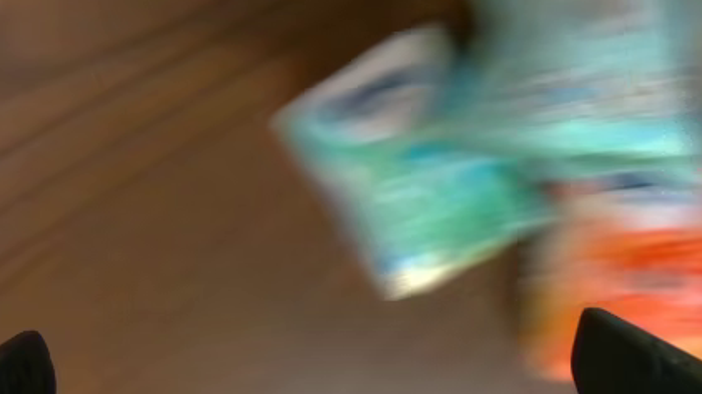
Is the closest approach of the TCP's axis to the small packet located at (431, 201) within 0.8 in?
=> nope
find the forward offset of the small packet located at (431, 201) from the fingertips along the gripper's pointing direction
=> ~8.1 cm
